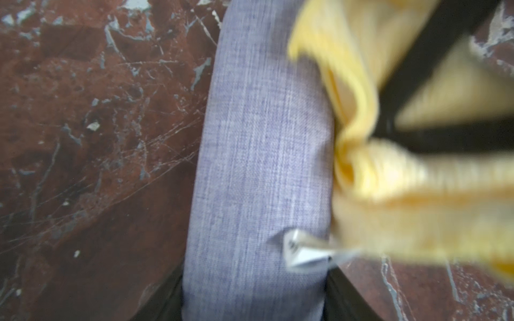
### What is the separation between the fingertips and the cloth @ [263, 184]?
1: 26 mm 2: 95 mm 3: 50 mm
3: 50 mm

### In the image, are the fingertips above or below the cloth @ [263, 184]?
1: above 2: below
2: below

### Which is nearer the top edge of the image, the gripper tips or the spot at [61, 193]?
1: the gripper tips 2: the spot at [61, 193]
2: the spot at [61, 193]

